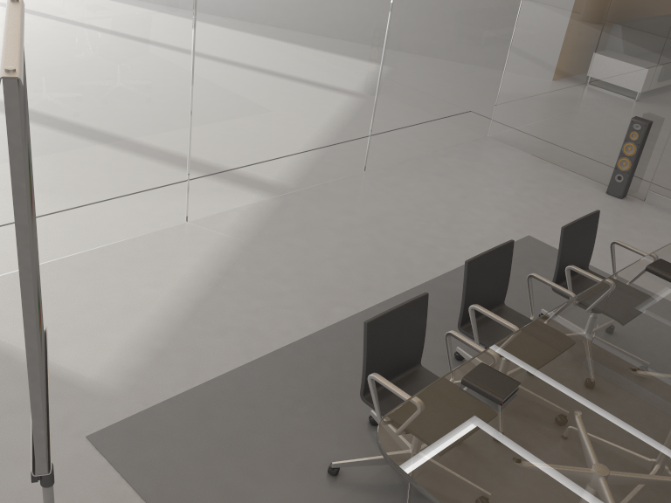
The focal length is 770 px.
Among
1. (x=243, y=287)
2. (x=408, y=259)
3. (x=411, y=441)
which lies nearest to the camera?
(x=411, y=441)

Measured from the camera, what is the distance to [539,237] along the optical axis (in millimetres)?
6073

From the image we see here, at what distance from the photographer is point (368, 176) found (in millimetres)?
6671

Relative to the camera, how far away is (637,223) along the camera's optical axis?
656 centimetres

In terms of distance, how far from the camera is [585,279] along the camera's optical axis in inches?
183

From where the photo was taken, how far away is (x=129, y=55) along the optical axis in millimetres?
4603

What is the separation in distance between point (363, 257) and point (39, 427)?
3642mm

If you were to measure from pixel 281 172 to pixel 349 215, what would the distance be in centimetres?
62

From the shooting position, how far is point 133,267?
4.88 meters

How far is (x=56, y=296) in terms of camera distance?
449cm

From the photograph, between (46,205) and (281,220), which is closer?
(46,205)

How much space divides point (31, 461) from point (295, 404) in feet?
6.67

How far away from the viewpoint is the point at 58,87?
172 inches

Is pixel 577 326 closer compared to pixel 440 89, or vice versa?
pixel 577 326

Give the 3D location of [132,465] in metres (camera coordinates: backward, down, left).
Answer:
(-3.41, 0.96, 0.91)

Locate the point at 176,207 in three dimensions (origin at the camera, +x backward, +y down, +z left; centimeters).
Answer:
(-537, -31, 111)

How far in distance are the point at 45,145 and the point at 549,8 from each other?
4796 mm

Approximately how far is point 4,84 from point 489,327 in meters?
3.02

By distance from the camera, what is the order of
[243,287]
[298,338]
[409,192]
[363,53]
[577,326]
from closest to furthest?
[577,326]
[298,338]
[243,287]
[363,53]
[409,192]

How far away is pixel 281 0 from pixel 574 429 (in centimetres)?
355

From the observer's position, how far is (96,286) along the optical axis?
4635mm

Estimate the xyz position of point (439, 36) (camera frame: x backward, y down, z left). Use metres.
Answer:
(-6.70, -1.83, -0.89)

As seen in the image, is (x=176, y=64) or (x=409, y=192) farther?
(x=409, y=192)
